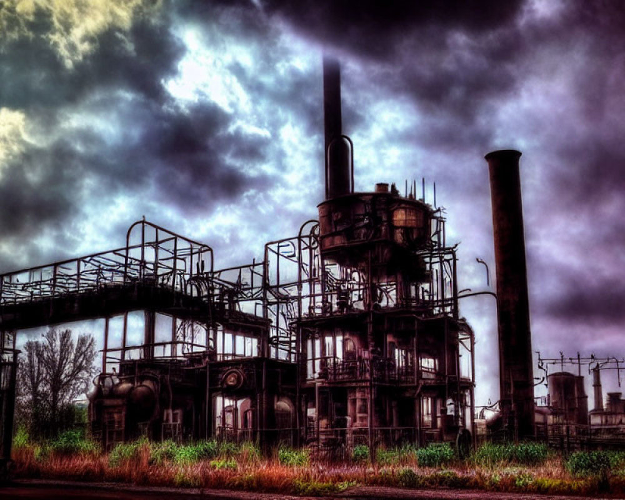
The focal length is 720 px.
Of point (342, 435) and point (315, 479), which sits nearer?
point (315, 479)

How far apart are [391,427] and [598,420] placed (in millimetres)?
24393

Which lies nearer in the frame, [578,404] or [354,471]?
[354,471]

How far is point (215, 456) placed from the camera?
72.0 ft

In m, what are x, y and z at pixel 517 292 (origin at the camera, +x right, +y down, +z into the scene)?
(7.21, 1.51, 25.44)

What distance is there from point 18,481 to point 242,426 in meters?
12.1

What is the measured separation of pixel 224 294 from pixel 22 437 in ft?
31.8

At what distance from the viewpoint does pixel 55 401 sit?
37.2 meters

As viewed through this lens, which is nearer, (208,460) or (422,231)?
(208,460)

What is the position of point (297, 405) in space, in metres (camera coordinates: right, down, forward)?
(-0.61, 6.22, 28.83)

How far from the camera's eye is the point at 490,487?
51.6ft

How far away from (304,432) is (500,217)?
11.0 metres

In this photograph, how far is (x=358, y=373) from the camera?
25.1m

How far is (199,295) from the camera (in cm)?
3086

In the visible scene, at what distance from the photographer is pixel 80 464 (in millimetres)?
19938

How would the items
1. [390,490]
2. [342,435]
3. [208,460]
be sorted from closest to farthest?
[390,490]
[208,460]
[342,435]

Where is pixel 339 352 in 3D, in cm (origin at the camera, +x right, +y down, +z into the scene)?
(109, 410, 2884)

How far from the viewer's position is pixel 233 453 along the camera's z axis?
72.7 feet

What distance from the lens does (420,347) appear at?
27.9 metres

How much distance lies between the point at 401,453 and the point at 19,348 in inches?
1058

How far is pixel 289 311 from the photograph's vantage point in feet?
105

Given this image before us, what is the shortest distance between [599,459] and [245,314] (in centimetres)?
1914

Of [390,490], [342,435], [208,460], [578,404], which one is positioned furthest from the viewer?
[578,404]
